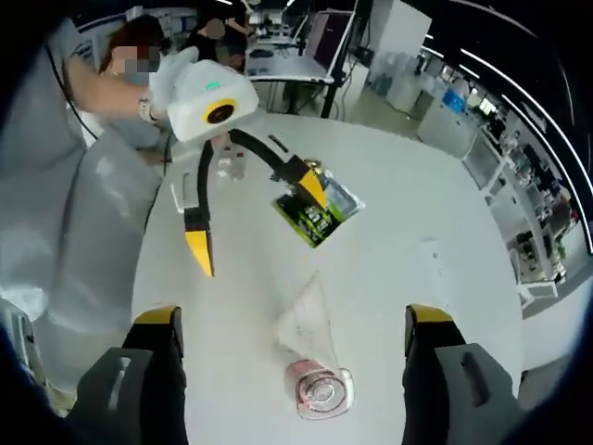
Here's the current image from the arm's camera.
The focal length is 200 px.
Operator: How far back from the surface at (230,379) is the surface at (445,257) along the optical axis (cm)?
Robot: 16.3 centimeters
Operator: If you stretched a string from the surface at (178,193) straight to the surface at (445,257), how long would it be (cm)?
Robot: 52.3 centimeters
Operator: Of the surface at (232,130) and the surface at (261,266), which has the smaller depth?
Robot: the surface at (232,130)
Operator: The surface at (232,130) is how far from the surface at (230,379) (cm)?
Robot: 31.0 centimeters
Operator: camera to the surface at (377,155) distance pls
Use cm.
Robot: 51.5 centimeters
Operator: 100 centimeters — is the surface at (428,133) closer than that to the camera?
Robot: no
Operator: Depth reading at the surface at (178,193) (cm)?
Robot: 16.2 centimeters
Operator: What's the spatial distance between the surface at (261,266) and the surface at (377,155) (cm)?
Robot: 45.4 centimeters
